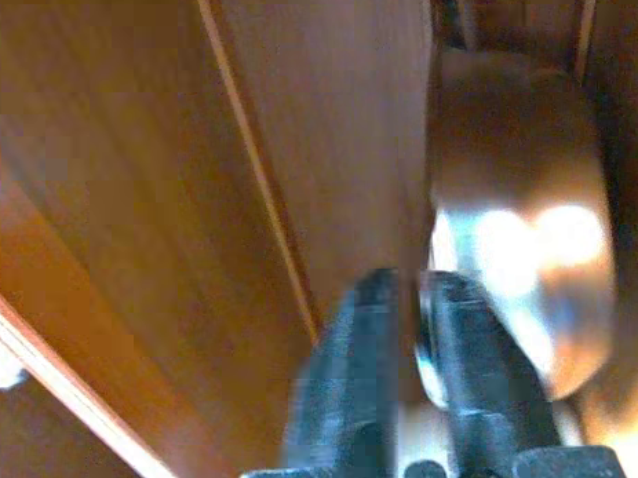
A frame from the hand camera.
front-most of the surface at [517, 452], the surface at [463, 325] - the surface at [517, 452]
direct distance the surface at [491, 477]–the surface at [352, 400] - 2.4 cm
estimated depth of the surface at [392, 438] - 7.9 cm
